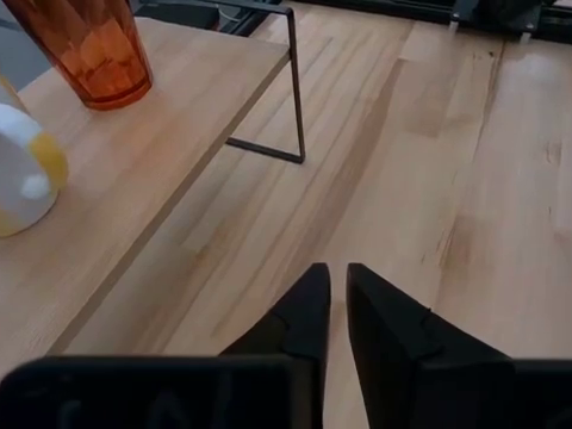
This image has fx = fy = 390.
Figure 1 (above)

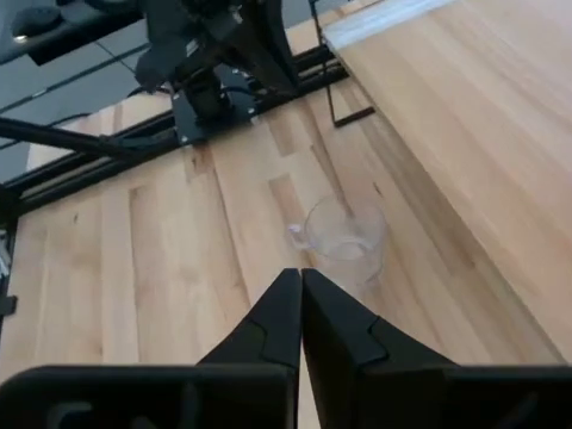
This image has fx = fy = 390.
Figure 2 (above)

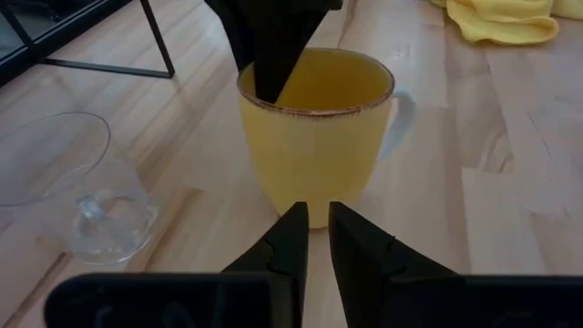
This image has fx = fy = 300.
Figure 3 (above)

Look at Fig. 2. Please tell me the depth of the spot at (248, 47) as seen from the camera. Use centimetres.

29.7 cm, roughly.

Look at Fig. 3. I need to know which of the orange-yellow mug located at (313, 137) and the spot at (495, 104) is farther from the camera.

The spot at (495, 104) is further.

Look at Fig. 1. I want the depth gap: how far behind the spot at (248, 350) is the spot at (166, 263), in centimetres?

Depth difference is 33.7 cm.

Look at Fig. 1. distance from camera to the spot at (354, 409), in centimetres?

Close to 30.1 cm.

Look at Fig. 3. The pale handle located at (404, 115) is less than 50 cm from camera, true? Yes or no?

Yes

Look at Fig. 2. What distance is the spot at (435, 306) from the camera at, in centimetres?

About 38.3 cm.

